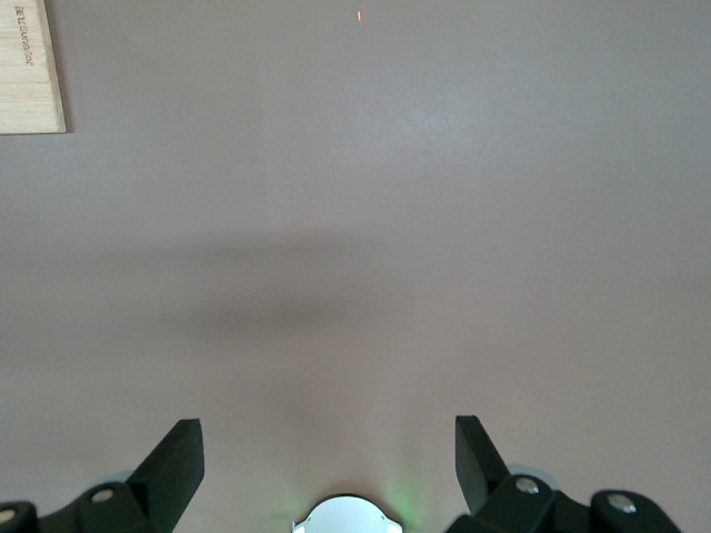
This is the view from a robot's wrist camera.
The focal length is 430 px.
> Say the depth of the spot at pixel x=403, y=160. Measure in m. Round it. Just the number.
0.60
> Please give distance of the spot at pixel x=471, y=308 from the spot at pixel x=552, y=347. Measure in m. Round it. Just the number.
0.14
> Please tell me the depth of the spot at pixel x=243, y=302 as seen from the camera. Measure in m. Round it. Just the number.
0.65
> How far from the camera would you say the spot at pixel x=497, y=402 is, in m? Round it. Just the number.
0.68
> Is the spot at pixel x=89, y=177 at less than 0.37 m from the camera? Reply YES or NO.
NO
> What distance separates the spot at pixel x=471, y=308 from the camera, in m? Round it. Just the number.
0.65
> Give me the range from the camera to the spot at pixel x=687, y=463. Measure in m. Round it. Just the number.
0.70
